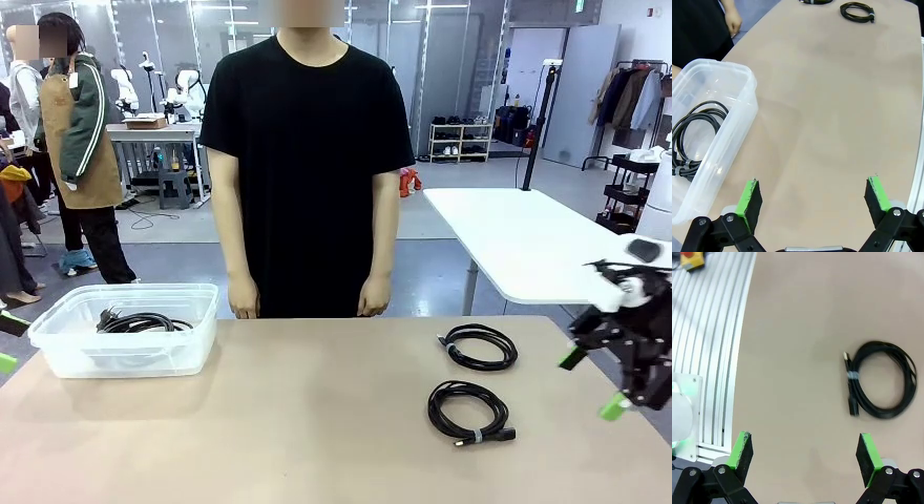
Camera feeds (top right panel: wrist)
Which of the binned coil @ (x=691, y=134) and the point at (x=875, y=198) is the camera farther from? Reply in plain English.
The binned coil @ (x=691, y=134), I'd say.

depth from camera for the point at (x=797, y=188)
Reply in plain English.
Estimated at 35.7 cm.

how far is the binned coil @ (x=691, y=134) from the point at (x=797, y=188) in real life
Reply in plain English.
It comes to 29.1 cm.

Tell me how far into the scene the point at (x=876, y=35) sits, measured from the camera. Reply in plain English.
55.0 cm from the camera.

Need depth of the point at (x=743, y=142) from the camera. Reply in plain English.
41.3 cm or so.

